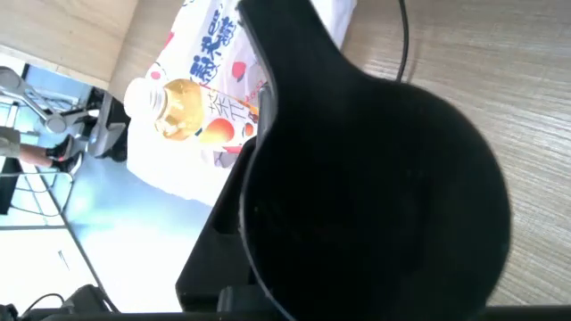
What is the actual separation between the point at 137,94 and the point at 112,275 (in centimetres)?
215.3

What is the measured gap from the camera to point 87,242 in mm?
2279

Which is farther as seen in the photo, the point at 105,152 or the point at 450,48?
the point at 105,152

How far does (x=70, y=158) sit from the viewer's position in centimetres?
261.5

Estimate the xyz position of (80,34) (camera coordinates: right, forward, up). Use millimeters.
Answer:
(-488, 696, 303)

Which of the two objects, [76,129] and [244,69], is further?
[76,129]

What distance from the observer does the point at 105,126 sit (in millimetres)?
1901

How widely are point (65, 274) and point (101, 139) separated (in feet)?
3.53

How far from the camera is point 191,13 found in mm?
365

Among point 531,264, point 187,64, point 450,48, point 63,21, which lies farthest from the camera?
point 63,21

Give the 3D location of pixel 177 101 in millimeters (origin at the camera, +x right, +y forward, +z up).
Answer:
(-109, 298, 60)

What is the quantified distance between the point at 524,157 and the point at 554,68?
8.3 centimetres

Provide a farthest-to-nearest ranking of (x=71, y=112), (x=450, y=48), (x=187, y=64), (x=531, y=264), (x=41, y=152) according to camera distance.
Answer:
(x=41, y=152), (x=71, y=112), (x=187, y=64), (x=450, y=48), (x=531, y=264)

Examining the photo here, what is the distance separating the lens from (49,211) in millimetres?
2604

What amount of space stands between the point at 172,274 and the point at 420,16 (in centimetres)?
169.8

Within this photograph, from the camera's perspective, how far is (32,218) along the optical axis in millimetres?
2459

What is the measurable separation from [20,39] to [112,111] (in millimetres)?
1390

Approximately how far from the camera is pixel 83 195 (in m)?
2.48

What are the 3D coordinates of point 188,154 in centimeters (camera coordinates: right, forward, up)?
(-14.3, 44.0, 0.8)

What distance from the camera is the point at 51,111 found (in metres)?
1.81

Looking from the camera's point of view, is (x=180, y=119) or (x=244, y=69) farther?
(x=244, y=69)

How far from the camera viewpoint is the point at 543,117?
0.816ft

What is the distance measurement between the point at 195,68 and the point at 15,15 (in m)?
0.53
